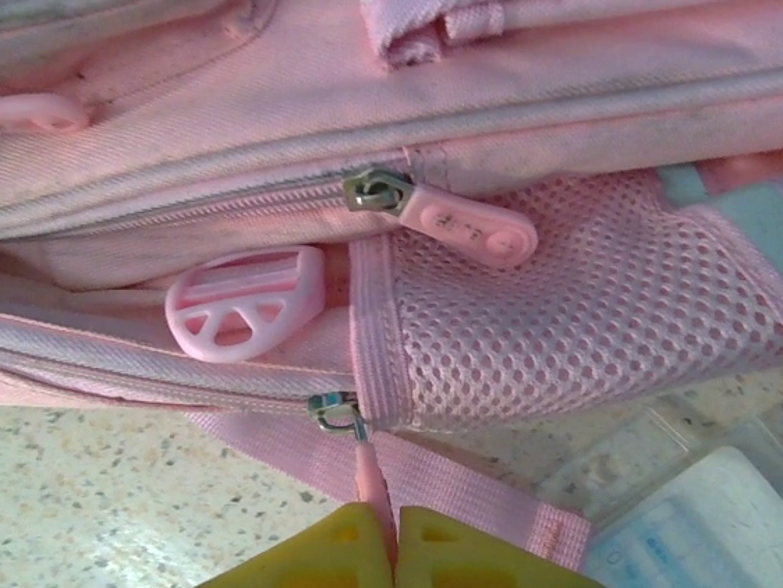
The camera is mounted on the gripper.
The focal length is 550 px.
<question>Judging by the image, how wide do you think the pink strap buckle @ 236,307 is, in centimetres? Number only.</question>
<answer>3</answer>
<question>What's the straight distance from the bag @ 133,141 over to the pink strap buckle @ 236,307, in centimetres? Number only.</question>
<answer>4</answer>
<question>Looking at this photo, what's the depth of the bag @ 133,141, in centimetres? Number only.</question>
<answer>12</answer>
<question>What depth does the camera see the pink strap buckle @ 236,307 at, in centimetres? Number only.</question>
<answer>11</answer>
